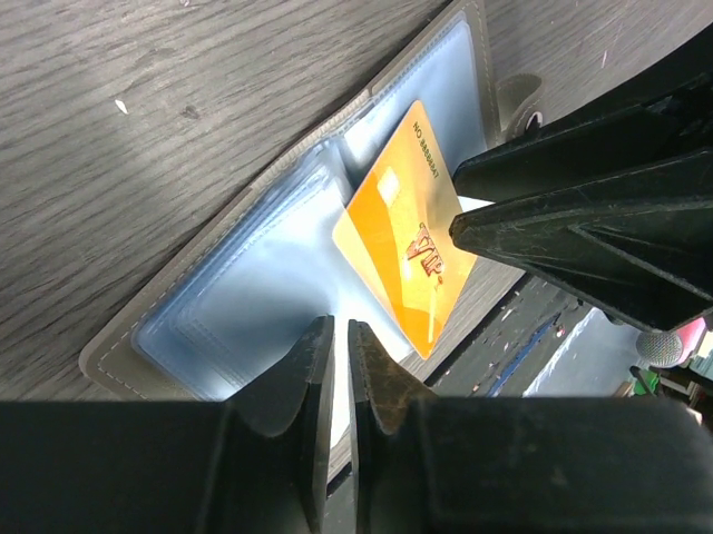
Prompt: Please tell me the depth of point column 49, row 352 as seen from the camera. In m, please. No need to be exact.
Response: 0.10 m

Prompt: distance camera point column 440, row 155
In m, please. No need to be exact.
Response: 0.17 m

Prompt: Checking: how far is point column 487, row 179 from point column 516, row 338 (m)? No need to be exact.
Response: 0.17 m

Prompt: Farther one, point column 648, row 355 or point column 487, row 179?
Response: Point column 648, row 355

